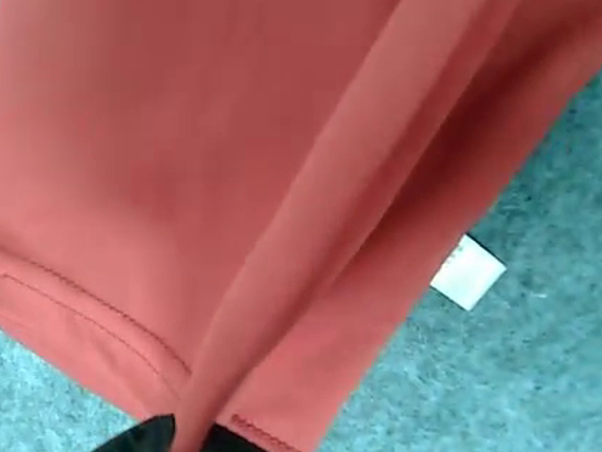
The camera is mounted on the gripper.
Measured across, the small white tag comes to 1.3 cm.
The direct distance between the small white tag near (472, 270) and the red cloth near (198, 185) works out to 7.2 cm.
